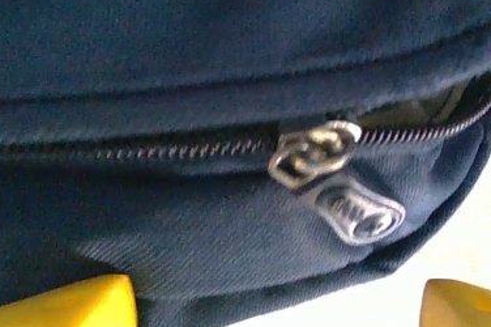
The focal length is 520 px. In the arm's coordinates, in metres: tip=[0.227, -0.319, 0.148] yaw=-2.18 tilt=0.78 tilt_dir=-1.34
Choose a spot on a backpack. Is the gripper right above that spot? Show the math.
Backpack: at (193, 42)
Going straight down, the gripper lands at: (268, 299)
Offset right in the image ≈ -0.023 m
Offset up in the image ≈ 0.042 m
Image right, in the arm's axes = (cos(yaw), sin(yaw)) = (cos(-2.18), sin(-2.18)) = (-0.572, -0.820)
Image up, in the arm's axes = (-sin(yaw), cos(yaw)) = (0.820, -0.572)
Move = offset right × image right + offset up × image up = -0.023 × (-0.572, -0.820) + 0.042 × (0.820, -0.572) = (0.048, -0.005) m
New position = tip + move = (0.227, -0.319) + (0.048, -0.005) = (0.275, -0.324) m
Distance to move = √(0.048² + (-0.005)²) = 0.048 m
Lined up (within 0.02 m)? 0.048 ≥ 0.02, so no
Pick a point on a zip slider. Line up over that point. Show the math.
Zip slider: at (310, 162)
Going straight down, the gripper lands at: (268, 299)
Offset right in the image ≈ -0.002 m
Offset up in the image ≈ 0.025 m
Image right, in the arm's axes = (cos(yaw), sin(yaw)) = (cos(-2.18), sin(-2.18)) = (-0.572, -0.820)
Image up, in the arm's axes = (-sin(yaw), cos(yaw)) = (0.820, -0.572)
Move = offset right × image right + offset up × image up = -0.002 × (-0.572, -0.820) + 0.025 × (0.820, -0.572) = (0.022, -0.013) m
New position = tip + move = (0.227, -0.319) + (0.022, -0.013) = (0.249, -0.332) m
Distance to move = √(0.022² + (-0.013)²) = 0.026 m
Lined up already (within 0.02 m)? 0.026 ≥ 0.02, so no
